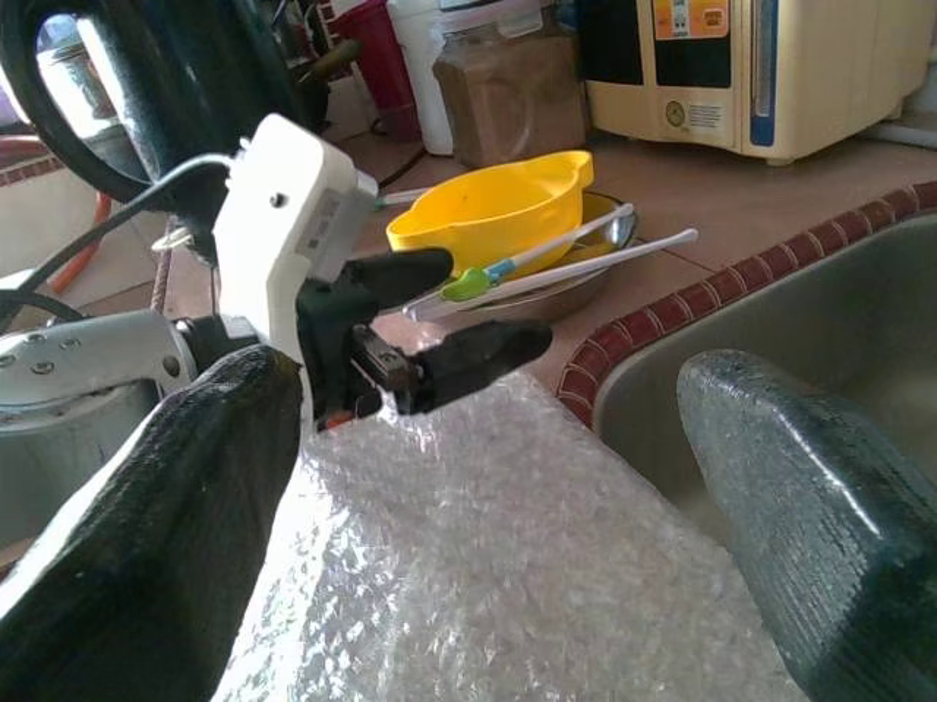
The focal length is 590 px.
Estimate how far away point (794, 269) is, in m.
0.343
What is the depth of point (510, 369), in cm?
25.3
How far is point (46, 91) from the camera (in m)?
0.443
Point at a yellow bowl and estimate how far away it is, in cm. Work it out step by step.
Pixel: (473, 201)
Opposite edges: (393, 247), (590, 182)
Apparent size = sqrt((590 - 393)^2 + (247 - 182)^2) = 207 px
Actual size: about 13.1 cm
Distance from the camera = focal length * actual size / apparent size = 590 * 13.1 / 207 = 37.3 cm
